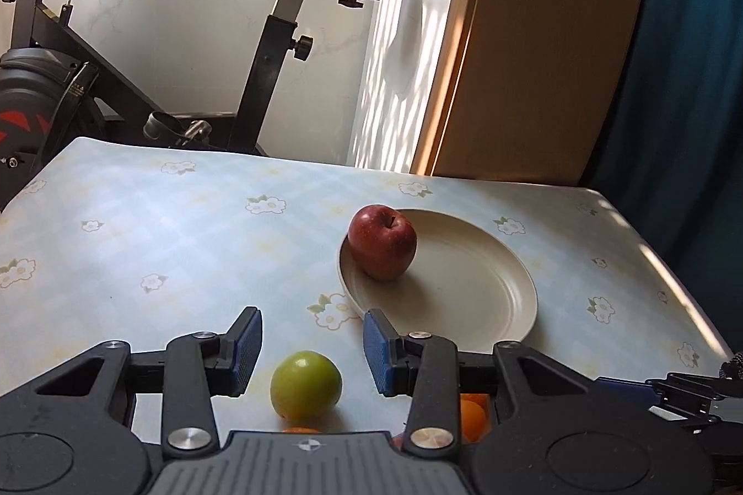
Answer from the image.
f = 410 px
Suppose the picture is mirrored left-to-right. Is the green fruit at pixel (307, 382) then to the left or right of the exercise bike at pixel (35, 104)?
left
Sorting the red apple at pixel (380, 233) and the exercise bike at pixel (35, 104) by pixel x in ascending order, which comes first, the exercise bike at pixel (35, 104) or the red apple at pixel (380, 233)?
the exercise bike
